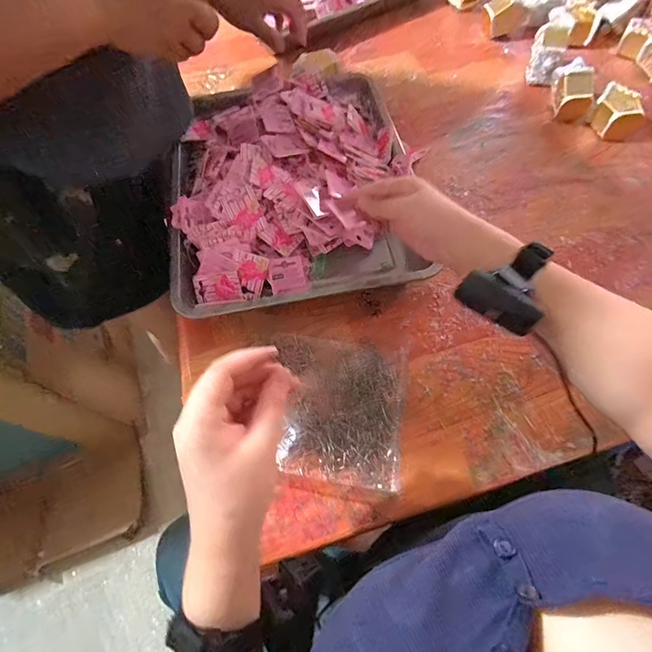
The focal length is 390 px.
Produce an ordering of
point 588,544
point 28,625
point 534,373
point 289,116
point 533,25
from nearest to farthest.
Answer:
point 588,544 → point 534,373 → point 289,116 → point 533,25 → point 28,625

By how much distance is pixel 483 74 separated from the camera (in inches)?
28.39

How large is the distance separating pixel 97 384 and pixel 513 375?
3.268 ft

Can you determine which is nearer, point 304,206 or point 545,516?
point 545,516

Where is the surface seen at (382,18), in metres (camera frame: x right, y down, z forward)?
(0.120, -0.651, 0.818)

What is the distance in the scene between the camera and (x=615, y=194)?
563 mm

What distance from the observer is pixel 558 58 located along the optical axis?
0.65m

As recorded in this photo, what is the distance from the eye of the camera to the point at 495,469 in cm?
40.6

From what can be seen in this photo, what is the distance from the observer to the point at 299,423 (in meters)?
0.43

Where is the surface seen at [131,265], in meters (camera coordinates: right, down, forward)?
(-0.280, -0.087, 0.555)

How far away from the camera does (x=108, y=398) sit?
104.2cm

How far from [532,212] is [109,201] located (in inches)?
23.21

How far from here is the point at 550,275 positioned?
1.124ft

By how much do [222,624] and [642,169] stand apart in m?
0.76

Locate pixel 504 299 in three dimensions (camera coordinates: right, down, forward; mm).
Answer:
(157, -24, 340)

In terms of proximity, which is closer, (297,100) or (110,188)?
(110,188)

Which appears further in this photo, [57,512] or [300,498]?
[57,512]

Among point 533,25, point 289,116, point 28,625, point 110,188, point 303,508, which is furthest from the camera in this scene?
point 28,625

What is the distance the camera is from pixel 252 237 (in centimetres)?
50.6

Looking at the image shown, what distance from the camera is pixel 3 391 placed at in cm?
77.8

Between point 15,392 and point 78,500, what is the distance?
1.525ft

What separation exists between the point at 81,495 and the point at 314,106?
1.16 meters

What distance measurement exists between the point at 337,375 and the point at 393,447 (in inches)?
4.00
